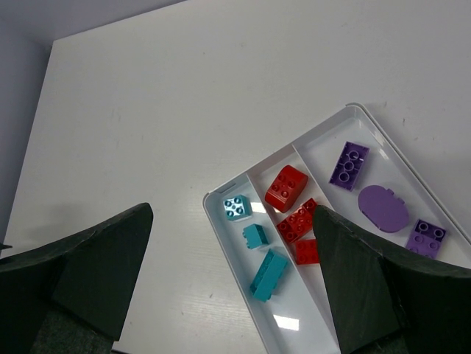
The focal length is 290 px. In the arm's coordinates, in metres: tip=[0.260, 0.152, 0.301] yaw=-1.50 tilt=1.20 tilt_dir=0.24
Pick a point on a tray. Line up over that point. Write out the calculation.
Tray: pixel (293, 322)
Going straight down, the gripper lands at: (323, 243)
Offset right in the image ≈ -0.046 m
Offset up in the image ≈ -0.103 m
Image right, in the arm's axes = (cos(yaw), sin(yaw)) = (cos(-1.50), sin(-1.50)) = (0.071, -0.997)
Image up, in the arm's axes = (-sin(yaw), cos(yaw)) = (0.997, 0.071)
Move = offset right × image right + offset up × image up = -0.046 × (0.071, -0.997) + (-0.103) × (0.997, 0.071) = (-0.106, 0.039) m
Target = tip + move = (0.260, 0.152) + (-0.106, 0.039) = (0.154, 0.191) m
Distance to move = √((-0.106)² + 0.039²) = 0.113 m
Lined up already (within 0.02 m)? 0.113 ≥ 0.02, so no
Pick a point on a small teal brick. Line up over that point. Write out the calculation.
Small teal brick: pixel (238, 209)
Going straight down, the gripper lands at: (323, 243)
Offset right in the image ≈ -0.116 m
Offset up in the image ≈ 0.049 m
Image right, in the arm's axes = (cos(yaw), sin(yaw)) = (cos(-1.50), sin(-1.50)) = (0.071, -0.997)
Image up, in the arm's axes = (-sin(yaw), cos(yaw)) = (0.997, 0.071)
Move = offset right × image right + offset up × image up = -0.116 × (0.071, -0.997) + 0.049 × (0.997, 0.071) = (0.041, 0.119) m
Target = tip + move = (0.260, 0.152) + (0.041, 0.119) = (0.301, 0.271) m
Distance to move = √(0.041² + 0.119²) = 0.126 m
Lined up already (within 0.02 m)? 0.126 ≥ 0.02, so no
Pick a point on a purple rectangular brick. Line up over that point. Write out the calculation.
Purple rectangular brick: pixel (354, 154)
Going straight down, the gripper lands at: (323, 243)
Offset right in the image ≈ 0.053 m
Offset up in the image ≈ 0.116 m
Image right, in the arm's axes = (cos(yaw), sin(yaw)) = (cos(-1.50), sin(-1.50)) = (0.071, -0.997)
Image up, in the arm's axes = (-sin(yaw), cos(yaw)) = (0.997, 0.071)
Move = offset right × image right + offset up × image up = 0.053 × (0.071, -0.997) + 0.116 × (0.997, 0.071) = (0.119, -0.045) m
Target = tip + move = (0.260, 0.152) + (0.119, -0.045) = (0.379, 0.107) m
Distance to move = √(0.119² + (-0.045)²) = 0.127 m
Lined up already (within 0.02 m)? 0.127 ≥ 0.02, so no
